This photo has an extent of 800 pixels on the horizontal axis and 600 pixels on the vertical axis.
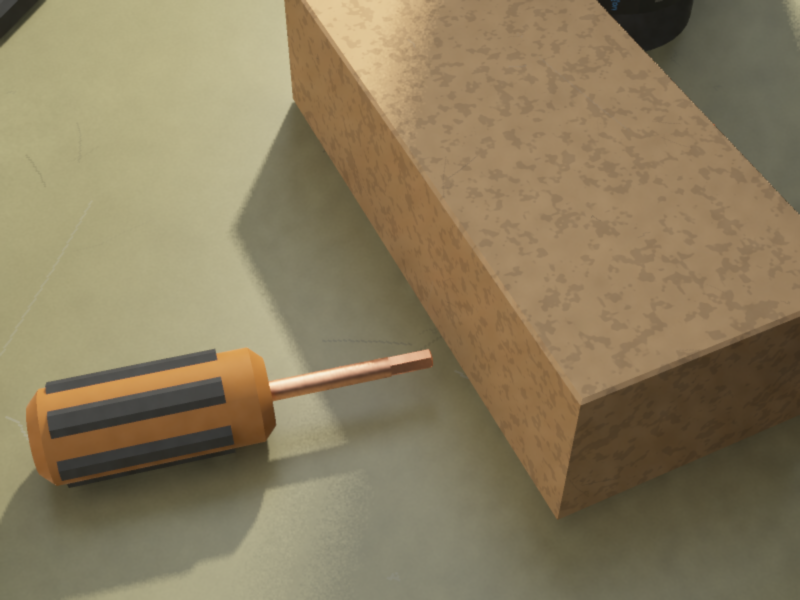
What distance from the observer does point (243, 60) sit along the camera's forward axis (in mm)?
367

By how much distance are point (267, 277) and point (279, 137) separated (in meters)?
0.053

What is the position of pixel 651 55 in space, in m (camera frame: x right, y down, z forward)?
(0.077, -0.075, 0.369)

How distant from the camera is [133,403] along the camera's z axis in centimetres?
25.7

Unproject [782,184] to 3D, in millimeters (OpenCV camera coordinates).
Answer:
(105, -32, 333)

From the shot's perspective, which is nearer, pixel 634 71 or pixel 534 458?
pixel 534 458

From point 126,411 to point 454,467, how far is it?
74 mm

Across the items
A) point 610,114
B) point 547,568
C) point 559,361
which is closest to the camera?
point 559,361

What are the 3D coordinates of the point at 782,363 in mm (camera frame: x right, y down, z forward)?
(82, 14, 258)

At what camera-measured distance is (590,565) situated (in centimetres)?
25.8

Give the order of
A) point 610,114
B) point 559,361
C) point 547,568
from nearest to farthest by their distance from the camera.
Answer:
point 559,361 < point 547,568 < point 610,114

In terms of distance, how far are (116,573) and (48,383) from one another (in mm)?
44

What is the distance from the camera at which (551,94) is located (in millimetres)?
288

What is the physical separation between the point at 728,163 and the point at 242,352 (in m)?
0.117

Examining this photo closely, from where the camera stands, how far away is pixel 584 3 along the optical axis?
0.311 metres

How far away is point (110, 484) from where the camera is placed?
27.1cm

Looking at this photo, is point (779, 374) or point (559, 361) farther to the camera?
point (779, 374)

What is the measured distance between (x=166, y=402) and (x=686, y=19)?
211mm

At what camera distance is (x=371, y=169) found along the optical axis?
305 mm

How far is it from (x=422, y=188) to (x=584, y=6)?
0.246 feet

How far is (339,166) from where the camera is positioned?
0.332 m

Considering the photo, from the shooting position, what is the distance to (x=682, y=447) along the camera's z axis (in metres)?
0.266
